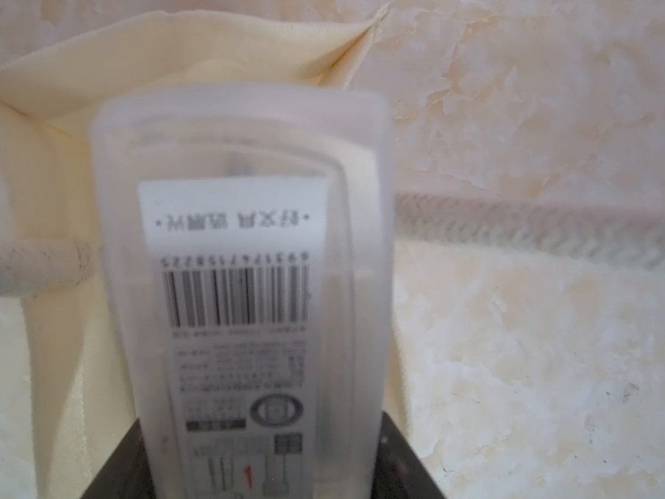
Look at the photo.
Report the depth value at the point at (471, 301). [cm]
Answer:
31.4 centimetres
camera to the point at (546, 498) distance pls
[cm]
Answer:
33.6 centimetres
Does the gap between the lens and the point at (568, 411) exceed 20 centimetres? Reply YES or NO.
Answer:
YES
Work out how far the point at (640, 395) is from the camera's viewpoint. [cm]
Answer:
36.9 centimetres
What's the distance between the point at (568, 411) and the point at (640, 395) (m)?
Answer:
0.066 metres
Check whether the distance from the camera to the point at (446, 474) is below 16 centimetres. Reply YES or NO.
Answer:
NO
